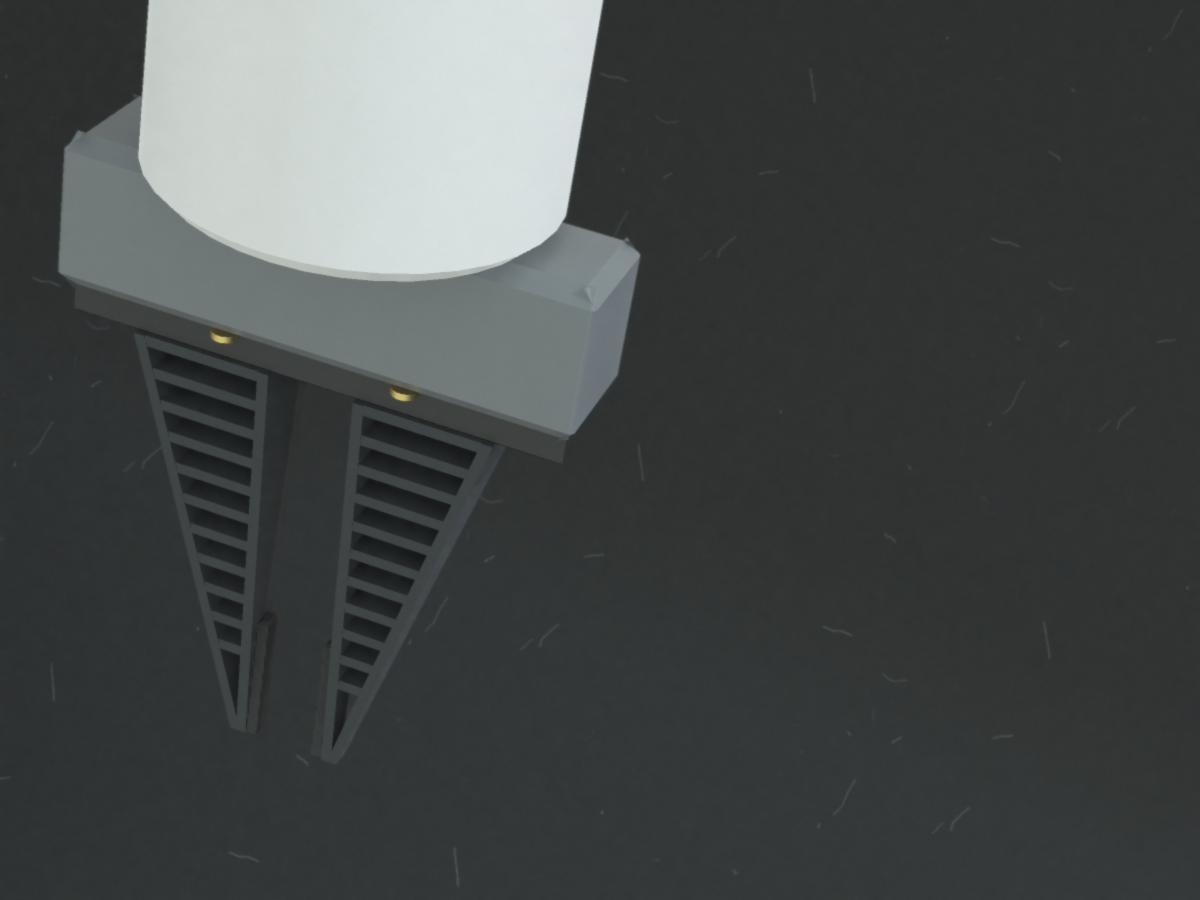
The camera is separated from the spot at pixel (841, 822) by 1.43 m.
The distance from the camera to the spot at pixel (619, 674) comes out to 1.45 m.
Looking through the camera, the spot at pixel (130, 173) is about 0.41 m away.
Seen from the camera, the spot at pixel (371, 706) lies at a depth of 1.45 m.
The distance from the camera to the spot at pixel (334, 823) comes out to 1.43 m.
